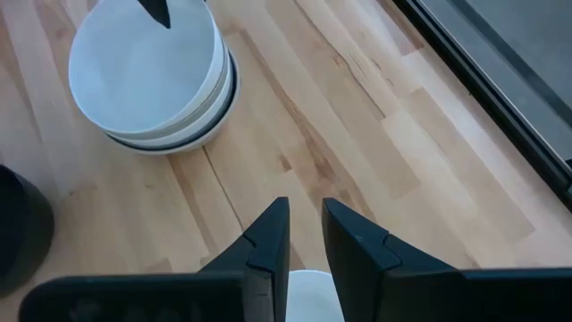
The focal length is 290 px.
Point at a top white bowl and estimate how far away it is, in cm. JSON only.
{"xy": [146, 67], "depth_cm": 31.6}
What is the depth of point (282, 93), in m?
0.394
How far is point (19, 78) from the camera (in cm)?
39.0
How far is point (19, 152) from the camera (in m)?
0.356
